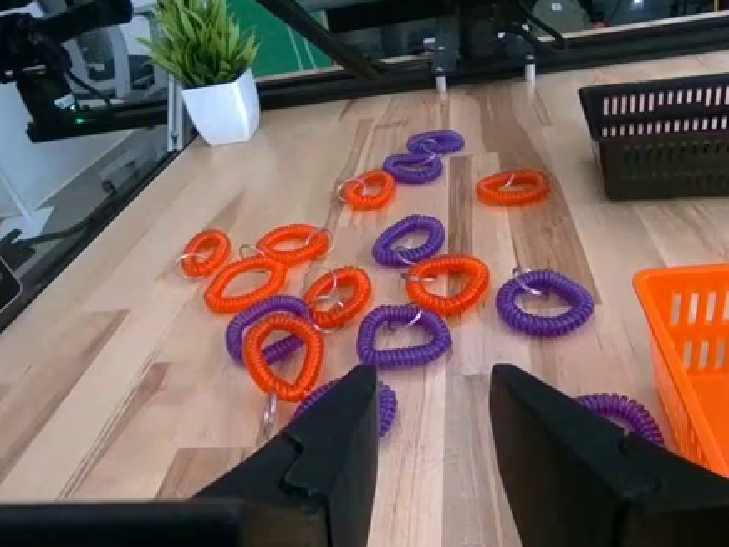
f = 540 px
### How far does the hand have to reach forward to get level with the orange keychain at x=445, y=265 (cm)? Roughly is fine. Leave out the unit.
24

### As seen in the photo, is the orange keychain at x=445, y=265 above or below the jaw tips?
above

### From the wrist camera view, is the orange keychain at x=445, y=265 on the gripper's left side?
no

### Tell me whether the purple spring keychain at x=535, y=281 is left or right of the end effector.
right

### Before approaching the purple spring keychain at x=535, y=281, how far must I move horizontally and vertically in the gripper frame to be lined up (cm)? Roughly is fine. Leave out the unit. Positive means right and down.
(8, 5)

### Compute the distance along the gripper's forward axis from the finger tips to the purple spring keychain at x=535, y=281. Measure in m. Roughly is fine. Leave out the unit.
0.21

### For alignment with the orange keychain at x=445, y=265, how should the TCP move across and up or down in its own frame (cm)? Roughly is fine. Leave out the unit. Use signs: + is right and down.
(2, 5)

